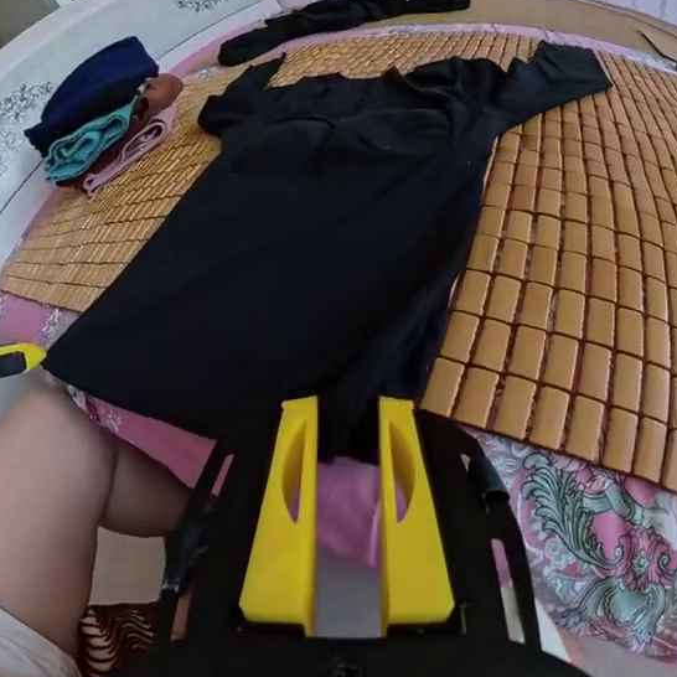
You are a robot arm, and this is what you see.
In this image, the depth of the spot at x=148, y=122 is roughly 60.3 centimeters.
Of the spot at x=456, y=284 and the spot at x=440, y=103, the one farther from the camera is the spot at x=440, y=103.
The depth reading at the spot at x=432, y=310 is 23.8 centimeters.
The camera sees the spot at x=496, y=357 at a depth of 21.3 centimeters.
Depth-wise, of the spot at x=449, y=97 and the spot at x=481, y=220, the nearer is the spot at x=481, y=220.
